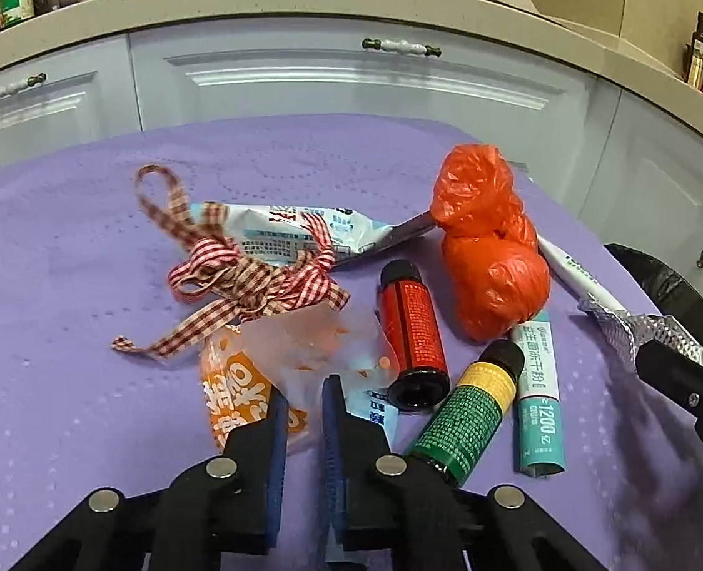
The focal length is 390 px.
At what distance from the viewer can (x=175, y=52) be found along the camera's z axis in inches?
16.80

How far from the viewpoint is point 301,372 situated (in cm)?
12.4

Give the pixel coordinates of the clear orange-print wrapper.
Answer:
(275, 359)

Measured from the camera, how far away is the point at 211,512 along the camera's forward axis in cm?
6.2

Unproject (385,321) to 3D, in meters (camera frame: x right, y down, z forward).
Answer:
(0.014, 0.015, 0.159)

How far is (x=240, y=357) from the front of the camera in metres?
0.12

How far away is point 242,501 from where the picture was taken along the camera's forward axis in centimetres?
6.8

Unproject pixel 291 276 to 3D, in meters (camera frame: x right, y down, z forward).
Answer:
(-0.023, -0.003, 0.146)

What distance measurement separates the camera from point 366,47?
1.515 feet

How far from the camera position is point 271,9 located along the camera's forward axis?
1.333ft

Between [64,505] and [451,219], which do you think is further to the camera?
[451,219]

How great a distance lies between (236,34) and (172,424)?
1.678 ft

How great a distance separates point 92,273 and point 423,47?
51.4 centimetres

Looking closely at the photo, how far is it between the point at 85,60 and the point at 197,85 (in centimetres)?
18.1

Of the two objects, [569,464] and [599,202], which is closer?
[569,464]

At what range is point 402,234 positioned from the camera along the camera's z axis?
0.18m

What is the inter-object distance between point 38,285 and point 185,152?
181mm

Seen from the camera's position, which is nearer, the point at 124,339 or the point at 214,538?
the point at 214,538
